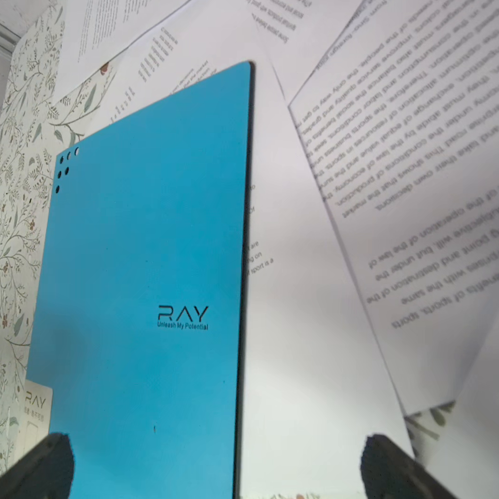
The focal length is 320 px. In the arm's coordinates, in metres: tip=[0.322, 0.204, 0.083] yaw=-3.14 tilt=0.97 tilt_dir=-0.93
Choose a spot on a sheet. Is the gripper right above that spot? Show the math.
Sheet: pixel (443, 110)
Where the gripper would land: (312, 419)
Error right in the picture: about 0.068 m
Error up in the picture: about 0.117 m
Picture right, in the arm's axes = (cos(yaw), sin(yaw)) = (cos(-3.14), sin(-3.14)) = (-1.000, -0.002)
Picture up, in the arm's axes = (-sin(yaw), cos(yaw)) = (0.002, -1.000)
Move = error right * picture right + error up * picture up = 0.068 * (-1.000, -0.002) + 0.117 * (0.002, -1.000) = (-0.068, -0.117) m
New position = tip + move = (0.322, 0.204) + (-0.068, -0.117) = (0.254, 0.087) m
Distance to move = sqrt((-0.068)^2 + (-0.117)^2) = 0.135 m
Lined up (within 0.02 m)? 0.135 >= 0.02, so no
